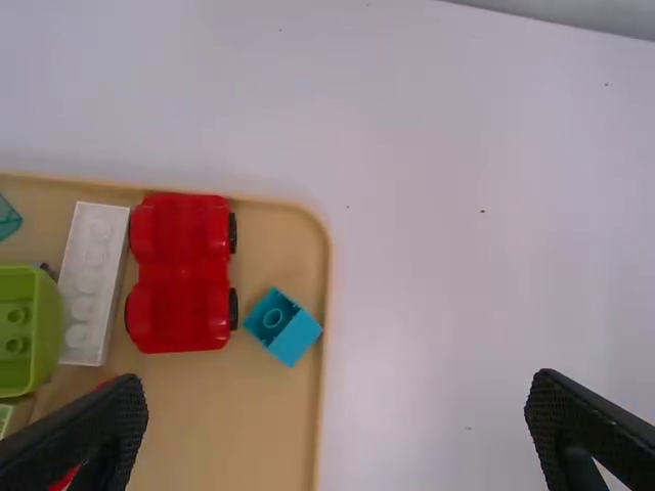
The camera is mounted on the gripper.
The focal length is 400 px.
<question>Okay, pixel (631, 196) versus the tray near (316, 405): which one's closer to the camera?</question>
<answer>the tray near (316, 405)</answer>
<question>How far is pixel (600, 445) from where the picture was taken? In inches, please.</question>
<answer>2.8 inches</answer>
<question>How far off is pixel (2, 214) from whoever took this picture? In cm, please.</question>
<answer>24.9 centimetres</answer>
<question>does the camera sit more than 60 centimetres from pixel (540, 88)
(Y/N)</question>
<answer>N</answer>
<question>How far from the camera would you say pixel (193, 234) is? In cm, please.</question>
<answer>24.0 centimetres</answer>
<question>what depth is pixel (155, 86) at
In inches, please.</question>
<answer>11.2 inches</answer>
